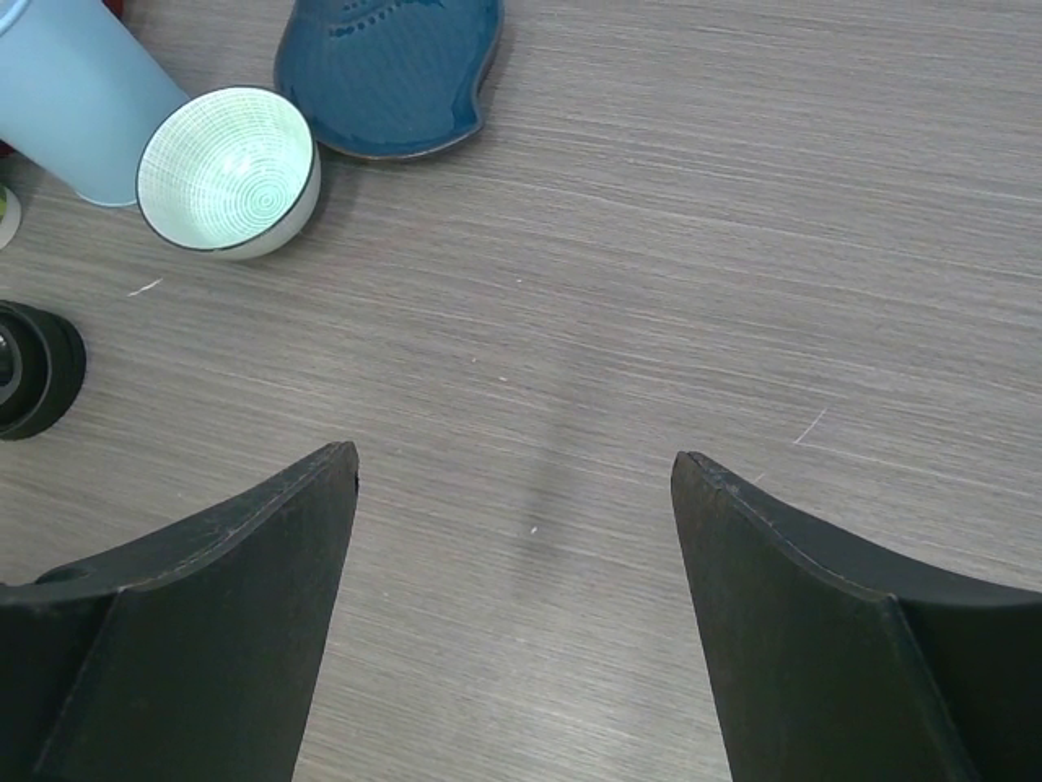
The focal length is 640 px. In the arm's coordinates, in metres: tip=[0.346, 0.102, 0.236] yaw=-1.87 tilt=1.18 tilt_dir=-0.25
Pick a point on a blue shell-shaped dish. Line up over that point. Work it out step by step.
Blue shell-shaped dish: at (385, 74)
Going straight down, the gripper lands at: (564, 539)
Gap right in the picture ≈ -0.116 m
Gap up in the picture ≈ 0.303 m
Picture right, in the arm's axes = (cos(yaw), sin(yaw)) = (cos(-1.87), sin(-1.87)) = (-0.295, -0.956)
Picture up, in the arm's axes = (-sin(yaw), cos(yaw)) = (0.956, -0.295)
Move = gap right × picture right + gap up × picture up = -0.116 × (-0.295, -0.956) + 0.303 × (0.956, -0.295) = (0.324, 0.022) m
Goal = tip + move = (0.346, 0.102) + (0.324, 0.022) = (0.670, 0.124) m
Length of the move = √(0.324² + 0.022²) = 0.325 m
Lined up before the move (within 0.02 m)? 0.325 ≥ 0.02, so no
